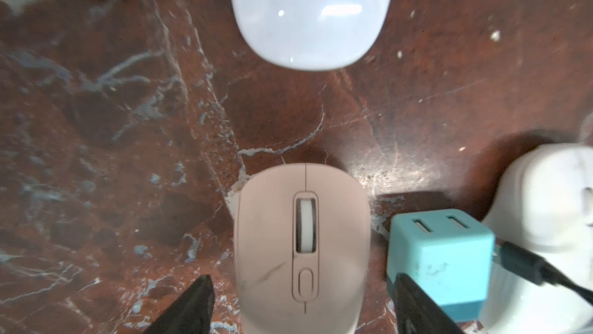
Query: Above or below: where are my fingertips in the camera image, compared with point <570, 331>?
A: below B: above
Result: B
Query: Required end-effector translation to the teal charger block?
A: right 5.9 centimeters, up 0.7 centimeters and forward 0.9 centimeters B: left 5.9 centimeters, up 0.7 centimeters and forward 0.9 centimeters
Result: A
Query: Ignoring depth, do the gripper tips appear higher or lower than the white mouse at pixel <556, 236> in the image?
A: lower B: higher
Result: A
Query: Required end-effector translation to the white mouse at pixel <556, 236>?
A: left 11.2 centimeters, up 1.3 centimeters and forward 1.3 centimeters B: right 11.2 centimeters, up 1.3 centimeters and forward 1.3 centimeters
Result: B
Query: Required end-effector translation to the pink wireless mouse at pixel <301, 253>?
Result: Left 0.1 centimeters, up 1.8 centimeters and forward 0.0 centimeters
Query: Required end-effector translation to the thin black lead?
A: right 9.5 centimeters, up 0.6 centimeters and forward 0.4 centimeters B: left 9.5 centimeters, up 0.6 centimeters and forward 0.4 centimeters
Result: A
